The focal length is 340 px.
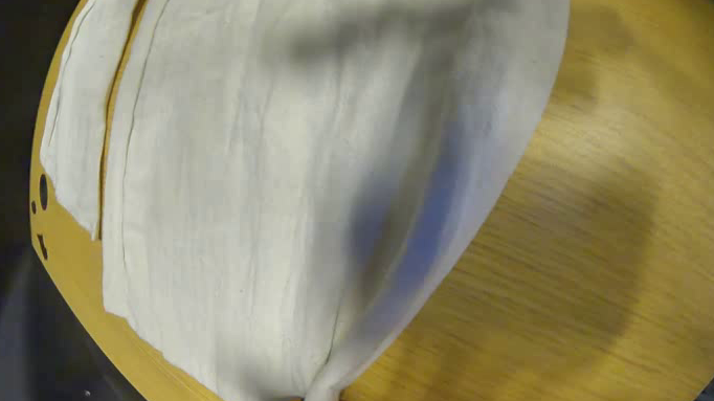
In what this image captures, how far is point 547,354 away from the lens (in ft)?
0.265

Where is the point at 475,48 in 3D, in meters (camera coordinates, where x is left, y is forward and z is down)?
(-0.036, 0.088, -0.053)

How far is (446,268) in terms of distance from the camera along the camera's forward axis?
0.097 m

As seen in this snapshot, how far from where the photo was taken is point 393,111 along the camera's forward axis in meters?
0.103

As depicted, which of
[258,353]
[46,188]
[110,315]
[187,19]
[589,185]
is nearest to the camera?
[589,185]

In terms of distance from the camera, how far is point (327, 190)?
0.380 feet

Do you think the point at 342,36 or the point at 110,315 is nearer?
the point at 342,36

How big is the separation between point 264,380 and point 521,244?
0.429ft

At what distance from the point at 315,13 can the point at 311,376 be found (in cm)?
16.9

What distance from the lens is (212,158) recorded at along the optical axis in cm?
14.3

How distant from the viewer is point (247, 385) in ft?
0.452

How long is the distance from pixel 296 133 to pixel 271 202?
3.2 cm

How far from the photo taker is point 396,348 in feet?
0.342

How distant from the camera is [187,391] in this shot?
0.540 feet

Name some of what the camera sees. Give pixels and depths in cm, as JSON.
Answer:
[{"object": "white trousers", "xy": [303, 132], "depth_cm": 12.0}]

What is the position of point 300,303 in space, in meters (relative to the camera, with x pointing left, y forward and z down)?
(0.021, 0.122, 0.045)

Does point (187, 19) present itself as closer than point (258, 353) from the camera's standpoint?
No
